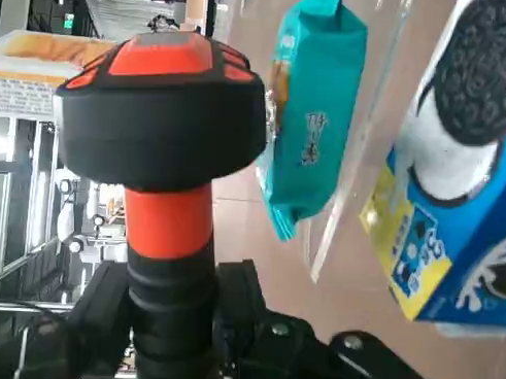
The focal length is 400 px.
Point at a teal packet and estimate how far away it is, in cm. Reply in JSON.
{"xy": [315, 105], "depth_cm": 18.2}
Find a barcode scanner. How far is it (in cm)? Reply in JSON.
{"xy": [171, 119], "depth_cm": 8.6}
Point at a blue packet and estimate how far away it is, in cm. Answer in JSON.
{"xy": [468, 150], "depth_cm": 12.6}
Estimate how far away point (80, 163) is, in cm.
9.3
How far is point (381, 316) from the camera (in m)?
0.311
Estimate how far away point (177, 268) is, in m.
0.111
